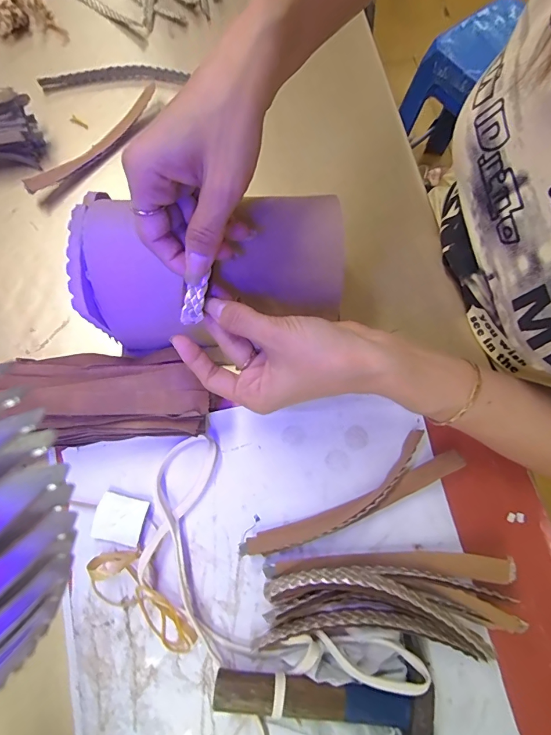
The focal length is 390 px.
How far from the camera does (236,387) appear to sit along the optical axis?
264 millimetres

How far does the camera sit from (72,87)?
0.472 meters

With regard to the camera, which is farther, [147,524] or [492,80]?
[147,524]

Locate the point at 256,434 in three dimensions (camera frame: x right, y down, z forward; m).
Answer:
(-0.017, 0.061, 0.348)

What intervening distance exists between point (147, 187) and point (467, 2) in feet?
5.701

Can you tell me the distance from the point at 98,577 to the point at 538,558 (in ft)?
1.160

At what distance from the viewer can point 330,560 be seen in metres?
0.312

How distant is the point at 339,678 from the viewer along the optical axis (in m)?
0.278

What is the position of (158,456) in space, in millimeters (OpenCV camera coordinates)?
(-103, 79, 340)

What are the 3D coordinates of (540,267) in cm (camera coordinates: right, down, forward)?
(14.9, -5.6, 21.9)

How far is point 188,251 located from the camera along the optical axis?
0.790ft

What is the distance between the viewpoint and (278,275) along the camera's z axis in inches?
11.63

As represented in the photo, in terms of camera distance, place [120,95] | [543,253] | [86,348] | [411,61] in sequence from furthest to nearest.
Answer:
[411,61] > [120,95] > [86,348] > [543,253]

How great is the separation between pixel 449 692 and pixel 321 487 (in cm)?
17.7

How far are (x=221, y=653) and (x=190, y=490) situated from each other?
12.6cm

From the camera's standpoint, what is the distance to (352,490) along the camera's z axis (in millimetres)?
332

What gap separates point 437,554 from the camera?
0.312 metres

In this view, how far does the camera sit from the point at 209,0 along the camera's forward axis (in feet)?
1.653

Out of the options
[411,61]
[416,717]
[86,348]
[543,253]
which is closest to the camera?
[543,253]

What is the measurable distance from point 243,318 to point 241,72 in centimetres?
12.8

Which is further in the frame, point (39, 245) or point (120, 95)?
point (120, 95)

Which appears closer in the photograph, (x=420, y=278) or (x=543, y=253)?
(x=543, y=253)

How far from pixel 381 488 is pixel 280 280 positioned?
0.614ft
